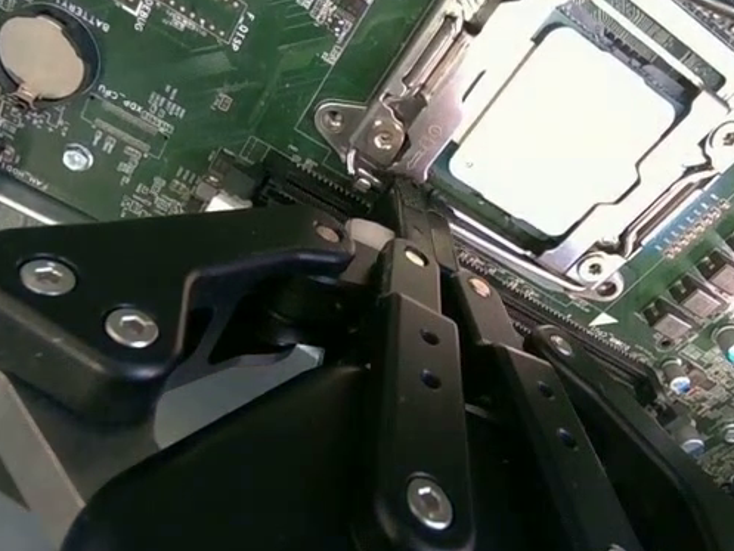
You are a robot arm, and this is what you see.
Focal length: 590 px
I'd like the distance from the camera to the grey metal cpu cover at (436, 68).
A) 20.9 in
B) 5.2 in
C) 13.1 in
D) 8.3 in
=> B
I'd like the distance from the camera to the pale silver cpu at (563, 129).
A) 10.4 in
B) 5.4 in
=> B
I'd like the distance from the camera to the coin battery at (39, 53).
A) 5.2 in
B) 3.1 in
=> A
I'd like the distance from the camera to the spot at (522, 307).
A) 16.5 in
B) 6.8 in
C) 10.6 in
=> B
I'd like the distance from the camera to the spot at (223, 352).
A) 2.0 in
B) 4.0 in
C) 16.2 in
D) 8.1 in
=> B
I'd like the distance from the camera to the spot at (73, 191).
A) 23.6 in
B) 6.3 in
C) 3.3 in
D) 12.2 in
=> B
Give me the depth of the spot at (19, 268).
A) 12.1 in
B) 5.9 in
C) 2.8 in
D) 25.1 in
=> C
Which is nearer to the camera, would you say: the spot at (204, 279) or the spot at (548, 101)?
A) the spot at (204, 279)
B) the spot at (548, 101)
=> A
